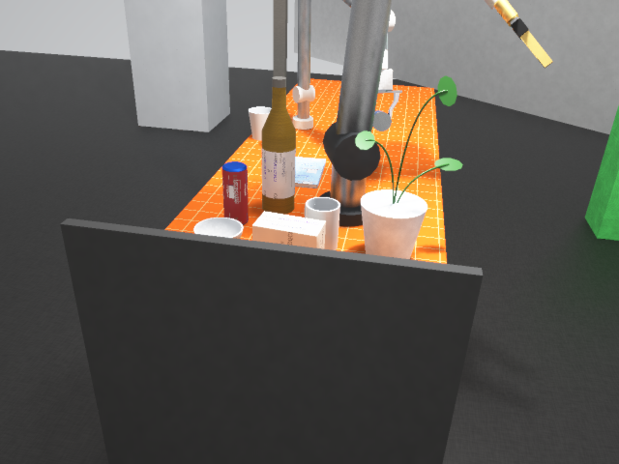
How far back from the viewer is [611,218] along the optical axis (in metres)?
2.593

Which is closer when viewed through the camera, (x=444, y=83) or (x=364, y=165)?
(x=444, y=83)

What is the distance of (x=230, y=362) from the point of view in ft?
2.914

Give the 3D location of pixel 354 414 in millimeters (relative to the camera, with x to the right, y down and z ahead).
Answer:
(73, 296, 891)

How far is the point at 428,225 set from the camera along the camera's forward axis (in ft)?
4.054

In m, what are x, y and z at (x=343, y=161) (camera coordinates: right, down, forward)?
(0.072, -0.147, 1.150)

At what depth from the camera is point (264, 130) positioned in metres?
1.186

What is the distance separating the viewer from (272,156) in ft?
3.919

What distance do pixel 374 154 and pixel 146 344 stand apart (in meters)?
0.591

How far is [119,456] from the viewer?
105.4cm

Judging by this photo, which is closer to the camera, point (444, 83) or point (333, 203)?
point (444, 83)

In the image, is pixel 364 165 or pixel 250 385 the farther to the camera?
pixel 364 165

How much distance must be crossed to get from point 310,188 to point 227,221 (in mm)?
311

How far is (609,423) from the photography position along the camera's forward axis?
63.65 inches

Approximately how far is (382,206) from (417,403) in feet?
1.214

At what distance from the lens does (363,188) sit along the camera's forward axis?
1220 millimetres

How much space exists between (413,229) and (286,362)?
0.354 metres
